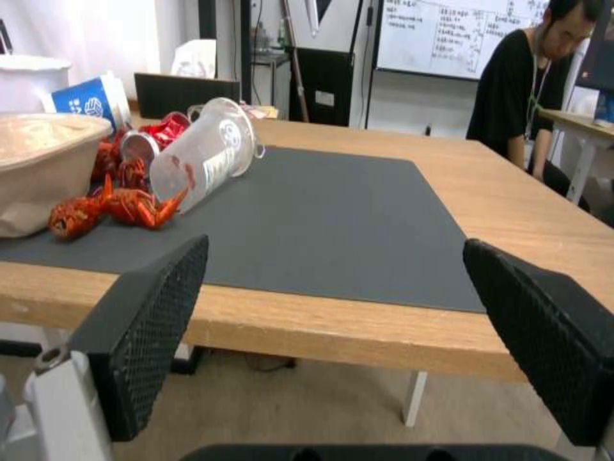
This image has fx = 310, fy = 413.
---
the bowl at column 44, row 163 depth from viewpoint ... 281 mm
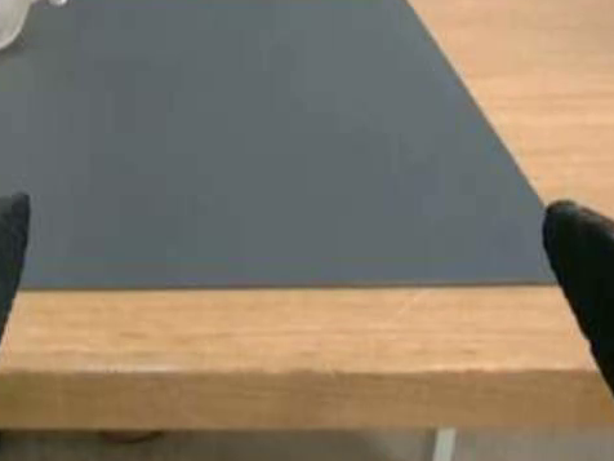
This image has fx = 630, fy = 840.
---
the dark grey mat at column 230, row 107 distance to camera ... 343 mm
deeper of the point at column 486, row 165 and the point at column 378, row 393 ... the point at column 486, row 165
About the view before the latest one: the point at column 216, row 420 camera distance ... 1008 mm
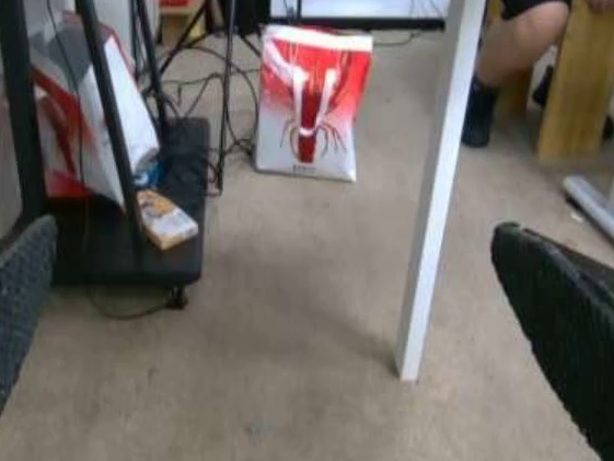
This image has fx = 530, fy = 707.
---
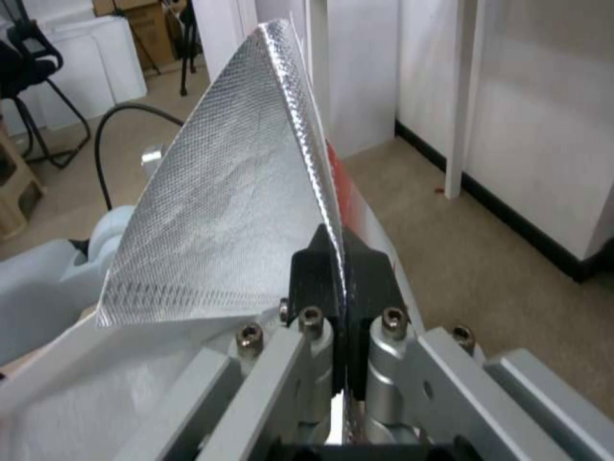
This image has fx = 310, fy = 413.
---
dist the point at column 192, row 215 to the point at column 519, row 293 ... 973 mm
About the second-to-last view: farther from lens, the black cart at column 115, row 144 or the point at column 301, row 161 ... the point at column 301, row 161
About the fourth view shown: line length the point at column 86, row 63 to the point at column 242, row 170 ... 2776 mm
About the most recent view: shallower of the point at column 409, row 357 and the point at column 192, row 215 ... the point at column 409, row 357
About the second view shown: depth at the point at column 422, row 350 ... 211 mm
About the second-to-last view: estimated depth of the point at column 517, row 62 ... 1569 mm
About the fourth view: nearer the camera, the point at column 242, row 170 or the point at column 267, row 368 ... the point at column 267, row 368
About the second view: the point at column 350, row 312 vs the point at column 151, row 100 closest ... the point at column 350, row 312
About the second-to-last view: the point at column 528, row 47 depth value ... 1526 mm
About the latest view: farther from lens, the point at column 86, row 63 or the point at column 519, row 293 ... the point at column 86, row 63
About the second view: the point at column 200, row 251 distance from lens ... 246 mm
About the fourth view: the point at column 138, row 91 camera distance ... 2541 mm
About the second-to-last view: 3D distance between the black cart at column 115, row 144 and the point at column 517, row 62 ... 1136 mm
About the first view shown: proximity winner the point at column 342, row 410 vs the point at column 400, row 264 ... the point at column 400, row 264
